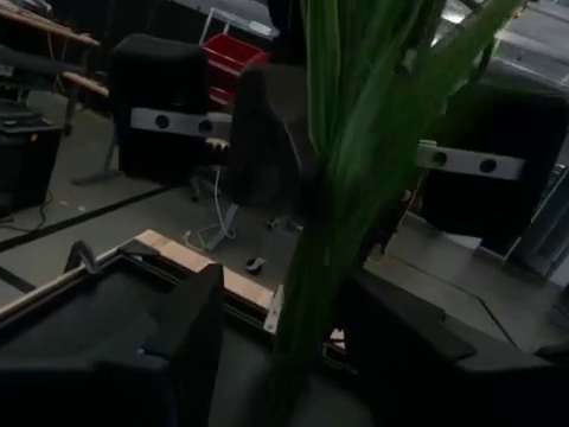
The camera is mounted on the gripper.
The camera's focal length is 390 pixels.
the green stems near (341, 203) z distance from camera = 9.9 centimeters.
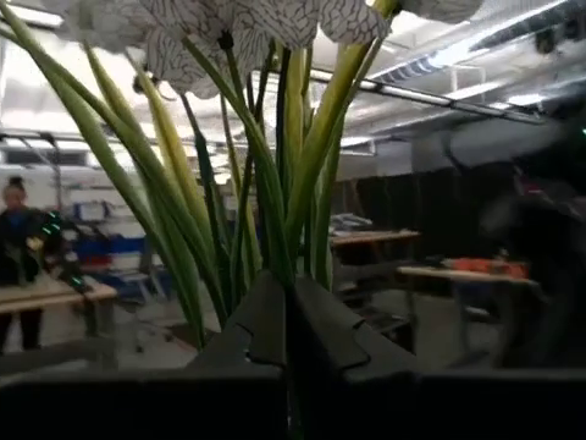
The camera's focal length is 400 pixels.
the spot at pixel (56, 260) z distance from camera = 273.6 centimeters.
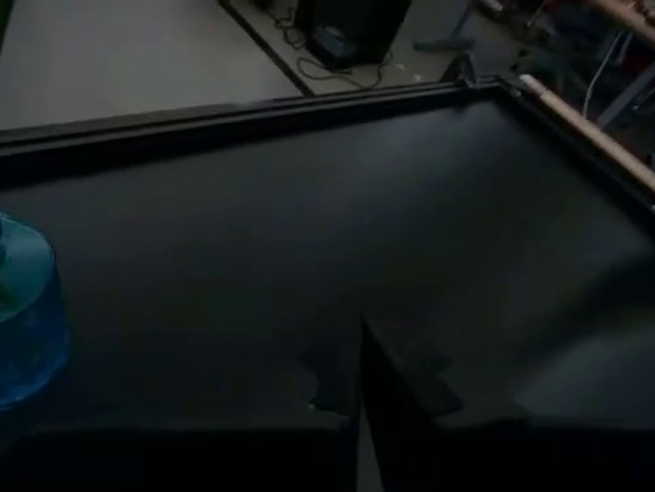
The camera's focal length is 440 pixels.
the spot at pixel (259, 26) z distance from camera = 248.0 centimeters.
